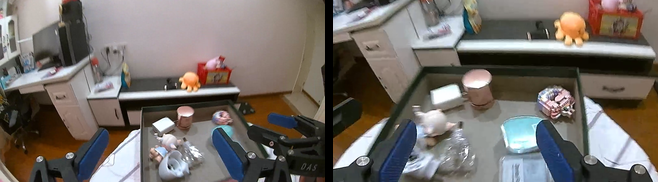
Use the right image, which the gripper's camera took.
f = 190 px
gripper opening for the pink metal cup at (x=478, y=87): 4.1 cm
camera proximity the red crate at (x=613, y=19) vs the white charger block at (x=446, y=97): the white charger block
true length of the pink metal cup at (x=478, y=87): 6.6 cm
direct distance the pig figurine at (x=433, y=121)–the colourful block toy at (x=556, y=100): 18.4 cm
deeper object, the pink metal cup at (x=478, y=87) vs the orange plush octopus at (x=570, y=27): the orange plush octopus
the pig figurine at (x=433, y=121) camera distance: 27.0 cm
